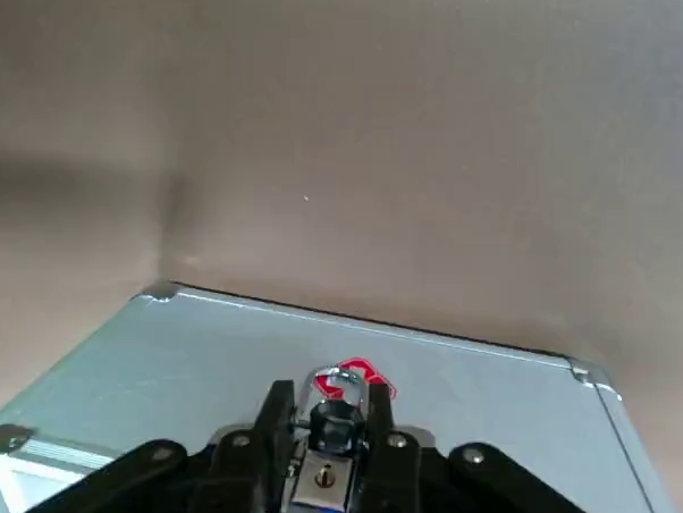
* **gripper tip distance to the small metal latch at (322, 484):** 3.5 cm
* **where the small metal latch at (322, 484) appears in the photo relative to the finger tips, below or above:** below
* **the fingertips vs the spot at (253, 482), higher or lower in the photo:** higher
